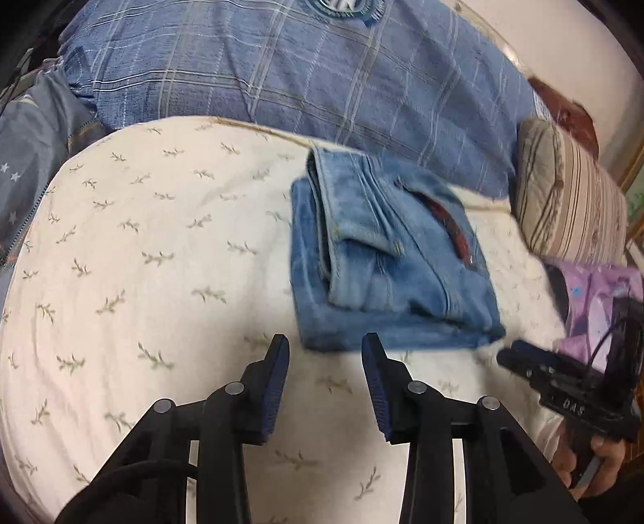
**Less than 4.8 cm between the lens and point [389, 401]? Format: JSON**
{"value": false}

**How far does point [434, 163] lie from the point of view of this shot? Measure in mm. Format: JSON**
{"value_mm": 461}

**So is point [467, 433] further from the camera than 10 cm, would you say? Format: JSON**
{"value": false}

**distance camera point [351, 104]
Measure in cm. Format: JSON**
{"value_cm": 38.3}

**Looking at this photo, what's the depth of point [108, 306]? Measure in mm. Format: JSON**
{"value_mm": 144}

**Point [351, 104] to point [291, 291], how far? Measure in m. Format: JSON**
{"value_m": 0.355}

